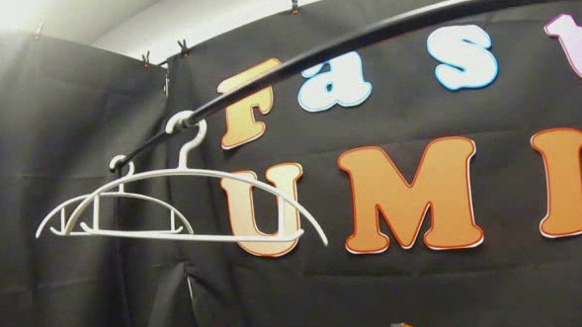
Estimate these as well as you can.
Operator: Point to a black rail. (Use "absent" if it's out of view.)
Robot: (400, 22)
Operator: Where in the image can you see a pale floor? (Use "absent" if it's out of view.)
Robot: absent
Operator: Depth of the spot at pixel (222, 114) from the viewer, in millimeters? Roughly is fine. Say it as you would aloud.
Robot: One thousand two hundred twelve millimetres.
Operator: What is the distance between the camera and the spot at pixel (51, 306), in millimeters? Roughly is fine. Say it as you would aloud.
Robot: Seven hundred twenty-three millimetres.
